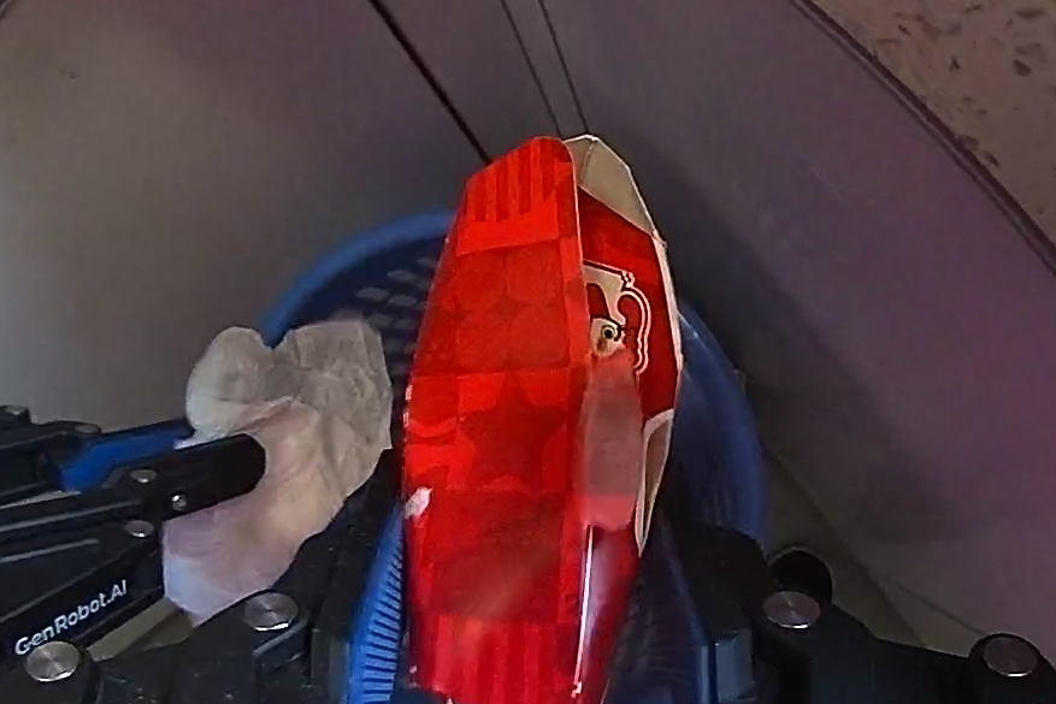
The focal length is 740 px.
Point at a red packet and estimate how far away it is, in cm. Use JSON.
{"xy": [542, 395], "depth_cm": 10.2}
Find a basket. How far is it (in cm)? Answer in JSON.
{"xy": [382, 270], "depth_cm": 33.0}
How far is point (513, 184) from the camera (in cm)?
12.2
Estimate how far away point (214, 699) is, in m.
0.062
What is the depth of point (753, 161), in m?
0.223
